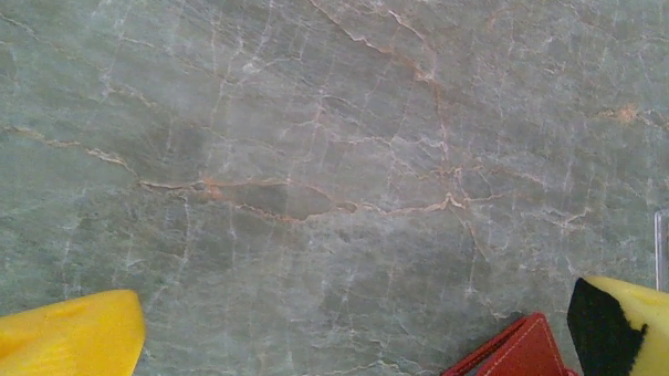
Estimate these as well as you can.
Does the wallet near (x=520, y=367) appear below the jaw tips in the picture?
yes
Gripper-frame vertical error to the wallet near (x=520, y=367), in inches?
down 5.6 inches
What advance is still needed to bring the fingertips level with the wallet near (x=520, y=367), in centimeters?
roughly 8.9 centimeters
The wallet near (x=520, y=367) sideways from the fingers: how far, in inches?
right 3.6 inches
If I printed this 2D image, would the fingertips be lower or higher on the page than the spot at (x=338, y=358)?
higher
